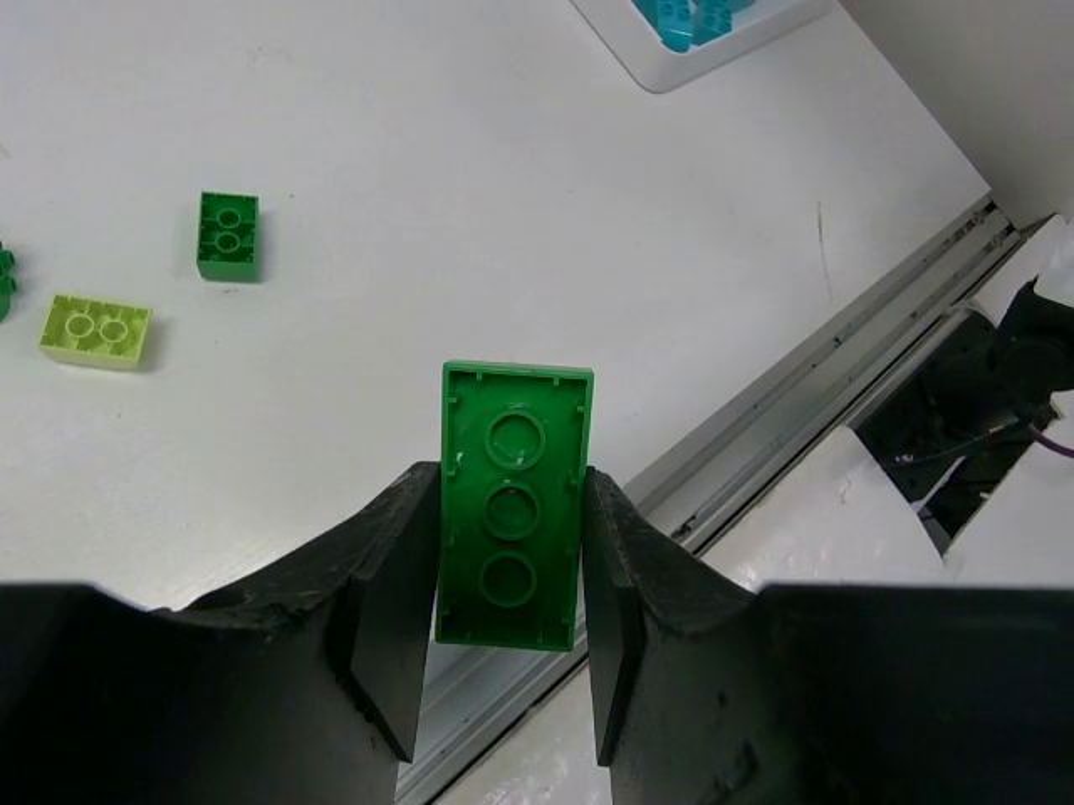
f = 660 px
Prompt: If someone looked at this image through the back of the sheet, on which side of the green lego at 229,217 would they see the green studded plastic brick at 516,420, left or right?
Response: Left.

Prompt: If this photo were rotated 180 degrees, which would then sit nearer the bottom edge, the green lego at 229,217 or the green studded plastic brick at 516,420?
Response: The green lego.

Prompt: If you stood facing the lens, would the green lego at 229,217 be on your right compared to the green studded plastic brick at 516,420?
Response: Yes.

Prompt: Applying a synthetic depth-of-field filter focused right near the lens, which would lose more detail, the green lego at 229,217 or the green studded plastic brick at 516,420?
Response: The green lego.

